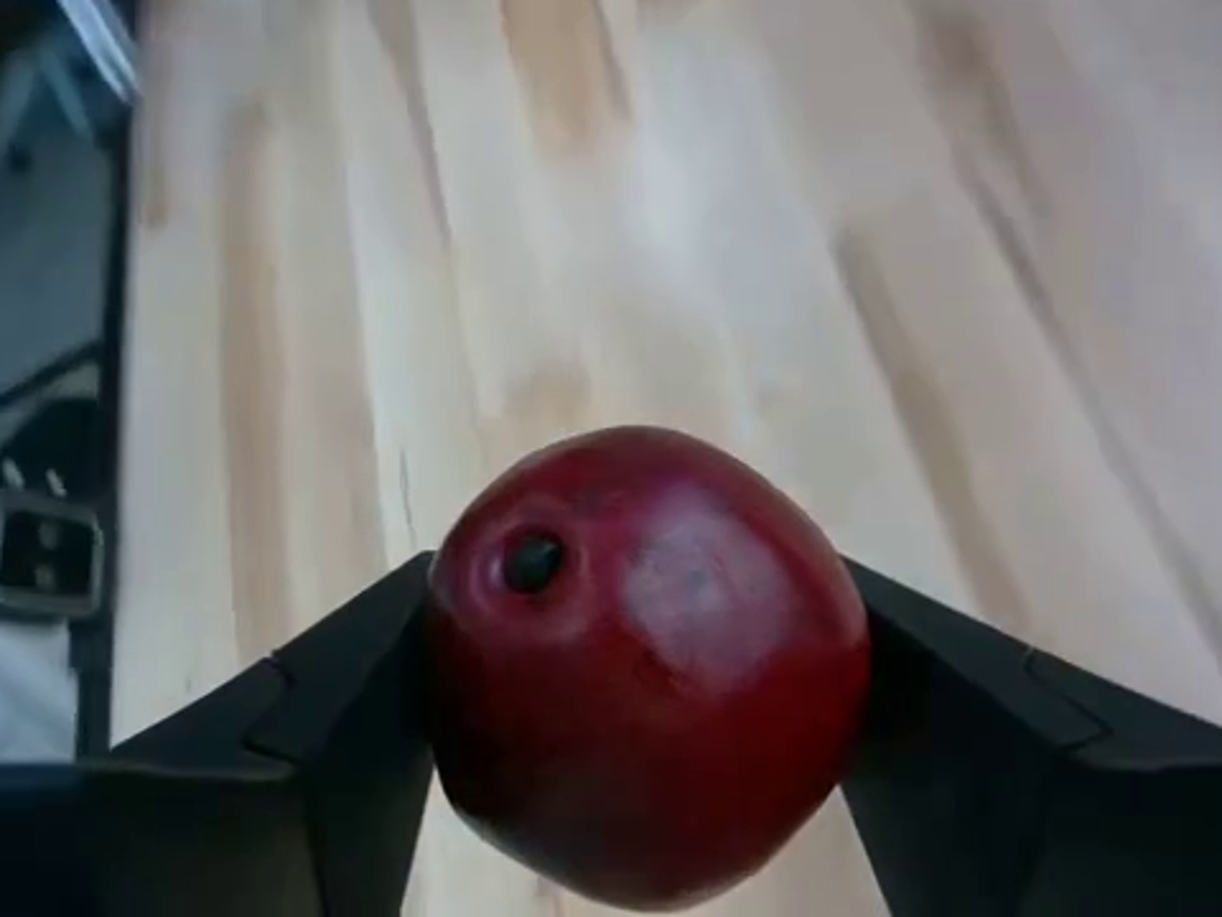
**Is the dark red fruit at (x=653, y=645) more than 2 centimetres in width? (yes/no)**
Yes.

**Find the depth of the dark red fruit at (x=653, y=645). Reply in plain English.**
The depth of the dark red fruit at (x=653, y=645) is 7.4 centimetres.

